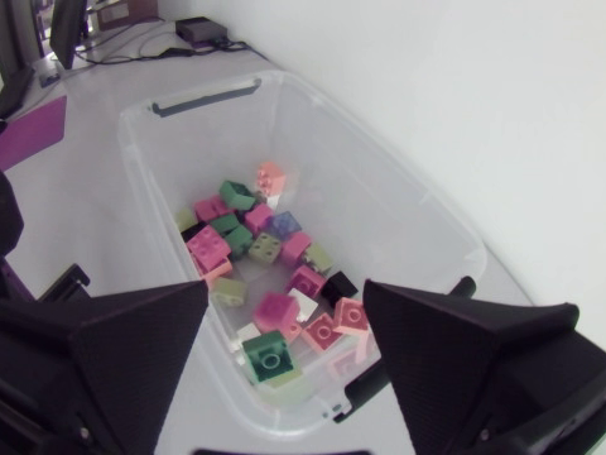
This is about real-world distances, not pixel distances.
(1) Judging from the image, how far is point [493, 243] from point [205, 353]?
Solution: 48.3 cm
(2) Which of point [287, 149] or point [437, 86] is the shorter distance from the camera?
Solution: Point [287, 149]
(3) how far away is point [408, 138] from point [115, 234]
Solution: 50.5 cm
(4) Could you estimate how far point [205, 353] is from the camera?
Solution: 11.7 cm
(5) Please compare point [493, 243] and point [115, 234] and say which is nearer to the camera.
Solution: Point [115, 234]
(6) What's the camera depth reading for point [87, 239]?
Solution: 31.3 cm
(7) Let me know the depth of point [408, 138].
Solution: 48.7 cm
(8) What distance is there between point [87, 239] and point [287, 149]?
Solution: 29.7 cm
